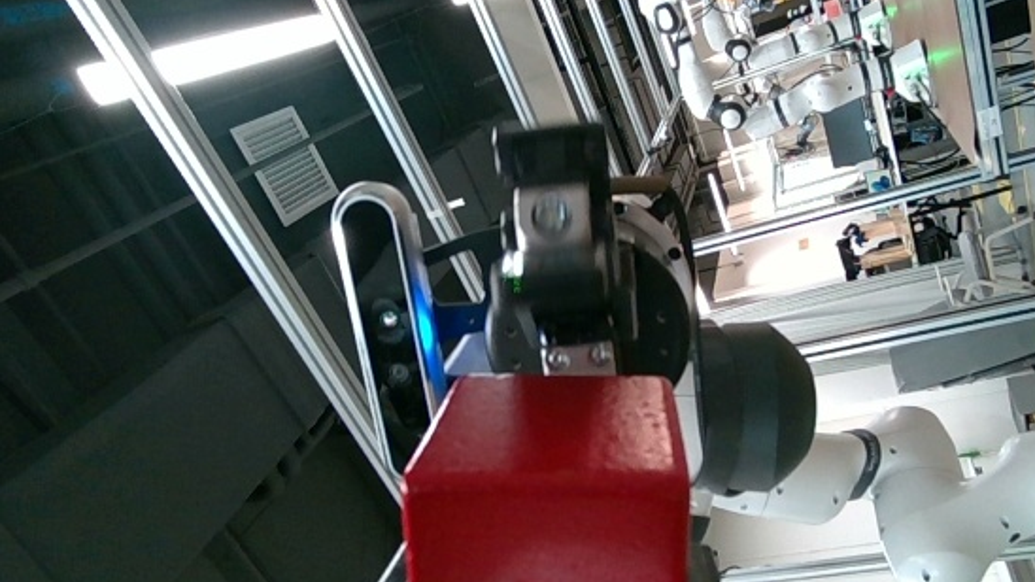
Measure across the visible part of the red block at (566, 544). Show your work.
Real size ~ 4.8 cm
Edges: (408, 544), (686, 544)
Size in the image = 686 - 408 = 278 px
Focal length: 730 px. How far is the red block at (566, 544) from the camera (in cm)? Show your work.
Distance = focal length * real size / size in the image = 730 * 4.8 / 278 = 12.6 cm
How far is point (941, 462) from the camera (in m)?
0.869
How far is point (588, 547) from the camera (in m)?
0.126
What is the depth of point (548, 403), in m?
0.155
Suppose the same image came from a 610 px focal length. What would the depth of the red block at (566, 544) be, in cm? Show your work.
Distance = focal length * real size / size in the image = 610 * 4.8 / 278 = 10.5 cm
